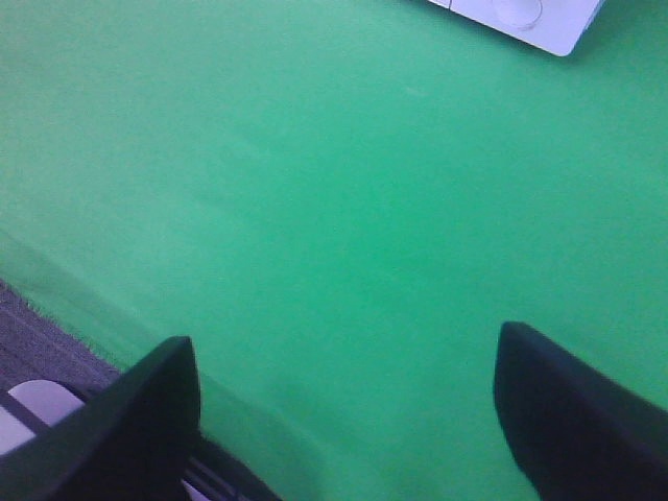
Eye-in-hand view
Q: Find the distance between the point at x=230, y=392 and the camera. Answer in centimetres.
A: The point at x=230, y=392 sits about 32.4 cm away.
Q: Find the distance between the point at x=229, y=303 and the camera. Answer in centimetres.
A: The point at x=229, y=303 sits about 34.5 cm away.
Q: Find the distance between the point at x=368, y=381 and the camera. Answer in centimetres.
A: The point at x=368, y=381 sits about 32.1 cm away.
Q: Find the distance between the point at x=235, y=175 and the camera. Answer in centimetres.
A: The point at x=235, y=175 sits about 37.6 cm away.
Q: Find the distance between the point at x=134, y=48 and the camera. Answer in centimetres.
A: The point at x=134, y=48 sits about 42.3 cm away.
